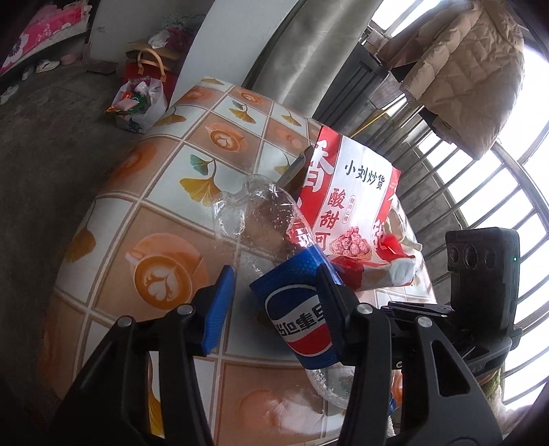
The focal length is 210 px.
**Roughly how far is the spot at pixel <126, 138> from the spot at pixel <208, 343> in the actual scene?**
102.5 cm

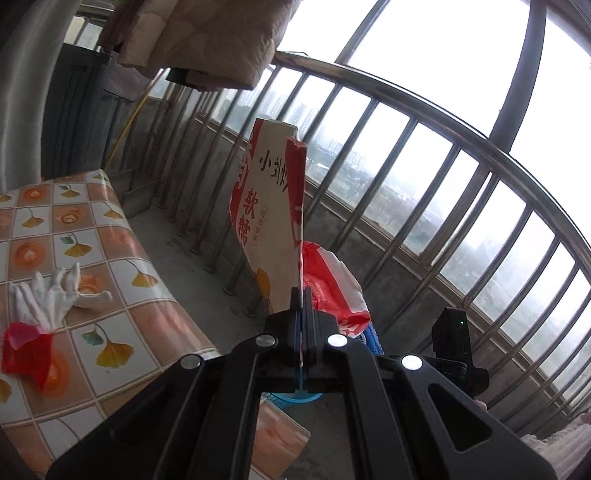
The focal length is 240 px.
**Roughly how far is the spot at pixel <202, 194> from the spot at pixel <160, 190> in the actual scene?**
50.4 cm

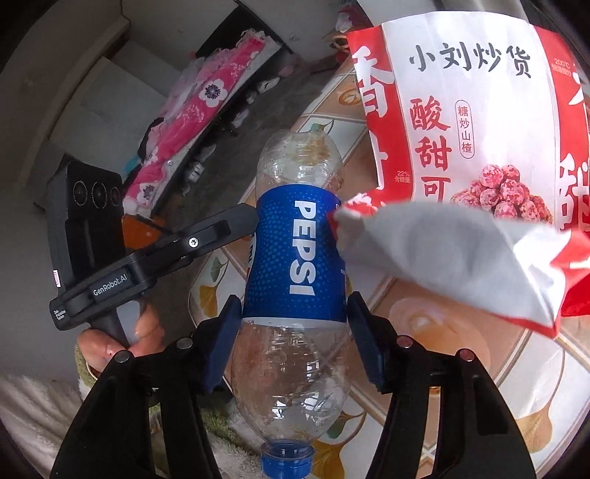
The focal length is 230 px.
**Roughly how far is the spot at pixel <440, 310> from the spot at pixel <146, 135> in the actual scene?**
241.8 cm

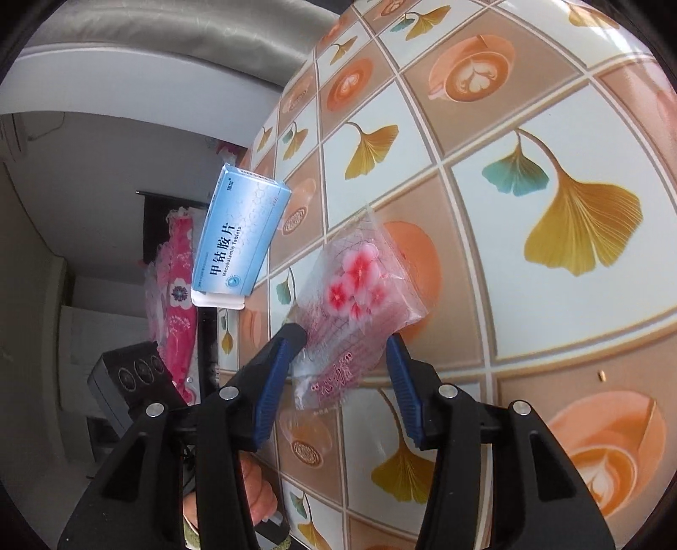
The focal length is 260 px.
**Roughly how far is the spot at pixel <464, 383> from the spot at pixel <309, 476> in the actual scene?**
15.6 cm

